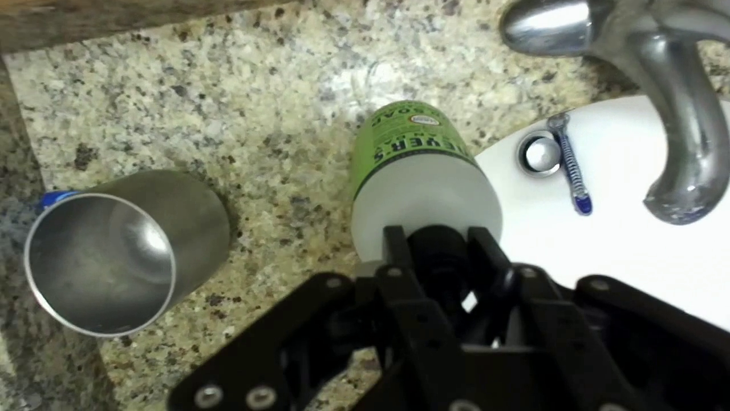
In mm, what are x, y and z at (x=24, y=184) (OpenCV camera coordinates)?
(-246, -17, 302)

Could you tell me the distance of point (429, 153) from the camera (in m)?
0.180

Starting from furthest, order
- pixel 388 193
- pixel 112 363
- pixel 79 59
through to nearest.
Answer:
pixel 112 363
pixel 79 59
pixel 388 193

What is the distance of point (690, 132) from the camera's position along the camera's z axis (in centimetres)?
24.2

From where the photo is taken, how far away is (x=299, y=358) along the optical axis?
0.322ft

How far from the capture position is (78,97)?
310 millimetres

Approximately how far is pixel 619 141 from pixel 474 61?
0.418 feet

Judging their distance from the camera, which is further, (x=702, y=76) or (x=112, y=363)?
(x=112, y=363)

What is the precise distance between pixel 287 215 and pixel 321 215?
1.05 inches

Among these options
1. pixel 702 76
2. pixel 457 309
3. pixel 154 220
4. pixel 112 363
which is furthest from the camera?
pixel 112 363

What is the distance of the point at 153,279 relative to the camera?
275mm

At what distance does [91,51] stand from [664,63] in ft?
1.250

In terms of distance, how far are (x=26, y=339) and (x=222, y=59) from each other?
0.745 feet

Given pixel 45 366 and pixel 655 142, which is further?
pixel 655 142

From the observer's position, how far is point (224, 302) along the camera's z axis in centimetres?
33.8

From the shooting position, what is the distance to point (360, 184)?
0.189m

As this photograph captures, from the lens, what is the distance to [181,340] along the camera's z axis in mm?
342

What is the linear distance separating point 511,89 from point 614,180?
108mm

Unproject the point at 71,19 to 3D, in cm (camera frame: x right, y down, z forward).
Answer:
(-18.3, -11.7, 26.1)

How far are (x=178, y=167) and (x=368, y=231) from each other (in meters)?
0.207

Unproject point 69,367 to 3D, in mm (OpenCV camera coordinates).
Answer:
(-214, 116, 303)

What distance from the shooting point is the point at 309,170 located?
12.61 inches

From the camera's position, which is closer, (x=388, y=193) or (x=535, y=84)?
(x=388, y=193)
